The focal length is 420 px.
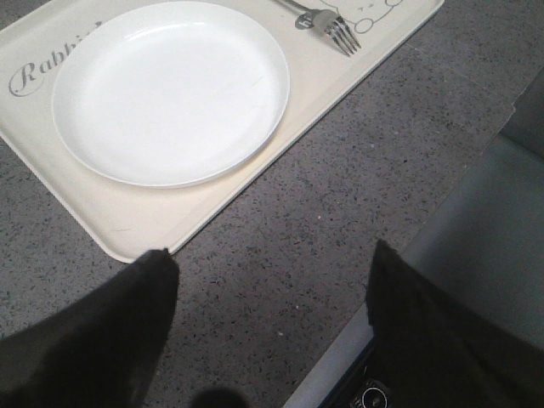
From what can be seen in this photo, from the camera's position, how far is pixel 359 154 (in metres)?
0.32

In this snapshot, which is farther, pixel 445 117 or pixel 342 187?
pixel 445 117

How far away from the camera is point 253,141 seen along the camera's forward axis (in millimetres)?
320

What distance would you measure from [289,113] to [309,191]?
2.81 inches

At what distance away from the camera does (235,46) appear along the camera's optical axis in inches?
14.46

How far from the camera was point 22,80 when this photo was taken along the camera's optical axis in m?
0.36

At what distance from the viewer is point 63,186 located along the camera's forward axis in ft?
1.00

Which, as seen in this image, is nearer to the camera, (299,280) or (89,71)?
(299,280)

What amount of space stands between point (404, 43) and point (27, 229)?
0.34m

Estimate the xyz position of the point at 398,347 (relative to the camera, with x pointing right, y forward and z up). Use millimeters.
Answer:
(29, 97, -38)

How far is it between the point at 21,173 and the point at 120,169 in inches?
3.03

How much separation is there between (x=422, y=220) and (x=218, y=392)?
175 millimetres

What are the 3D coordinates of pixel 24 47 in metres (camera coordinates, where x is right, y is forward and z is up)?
(-0.223, 0.377, 0.124)

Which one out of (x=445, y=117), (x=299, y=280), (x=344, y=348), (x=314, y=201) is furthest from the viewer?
(x=445, y=117)

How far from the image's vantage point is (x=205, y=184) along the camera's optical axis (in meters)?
0.31

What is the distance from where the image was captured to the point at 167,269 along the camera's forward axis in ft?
0.35

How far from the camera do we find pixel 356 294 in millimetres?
272

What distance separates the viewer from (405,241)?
28.9 centimetres

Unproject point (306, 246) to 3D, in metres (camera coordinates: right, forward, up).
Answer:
(0.023, 0.287, -0.043)

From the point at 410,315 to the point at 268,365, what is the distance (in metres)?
0.18

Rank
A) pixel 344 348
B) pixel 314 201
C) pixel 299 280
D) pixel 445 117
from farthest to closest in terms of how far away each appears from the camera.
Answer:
pixel 445 117 > pixel 314 201 > pixel 299 280 > pixel 344 348

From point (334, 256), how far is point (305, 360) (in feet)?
0.23

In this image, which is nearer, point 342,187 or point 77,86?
point 342,187
